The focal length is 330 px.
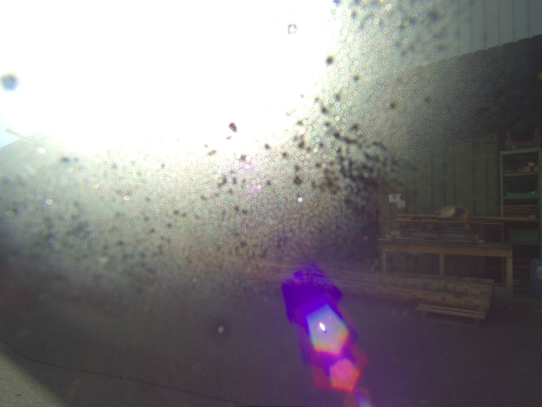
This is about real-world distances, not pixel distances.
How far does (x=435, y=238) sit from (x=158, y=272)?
652 cm

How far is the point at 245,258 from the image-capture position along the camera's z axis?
10.8 meters

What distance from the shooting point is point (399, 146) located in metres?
8.33

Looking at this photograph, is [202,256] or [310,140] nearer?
[202,256]

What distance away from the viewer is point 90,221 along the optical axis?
15.6m

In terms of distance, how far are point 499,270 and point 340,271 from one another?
332cm

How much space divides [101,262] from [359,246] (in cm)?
805

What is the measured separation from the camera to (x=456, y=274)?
7.10 meters

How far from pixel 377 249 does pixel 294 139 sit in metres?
7.75

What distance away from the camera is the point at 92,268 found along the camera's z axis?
30.7 ft

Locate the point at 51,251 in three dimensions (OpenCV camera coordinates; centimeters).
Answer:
(-919, 194, 1390)

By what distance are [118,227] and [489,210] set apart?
590 inches

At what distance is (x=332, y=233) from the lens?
11013mm

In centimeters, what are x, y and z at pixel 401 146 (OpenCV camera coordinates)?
(324, -136, 825)

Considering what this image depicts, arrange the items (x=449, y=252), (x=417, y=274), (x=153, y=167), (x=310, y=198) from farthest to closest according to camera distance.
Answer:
(x=153, y=167) → (x=310, y=198) → (x=417, y=274) → (x=449, y=252)

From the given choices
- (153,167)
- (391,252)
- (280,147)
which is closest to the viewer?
(391,252)

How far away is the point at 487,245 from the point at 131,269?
8366mm

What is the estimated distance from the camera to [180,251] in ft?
36.4

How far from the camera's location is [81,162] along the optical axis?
926 inches

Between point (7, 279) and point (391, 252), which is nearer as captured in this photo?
point (391, 252)

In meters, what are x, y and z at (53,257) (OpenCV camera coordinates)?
(-7.95, 1.89, 12.13)

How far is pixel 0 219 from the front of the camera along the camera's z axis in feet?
69.3
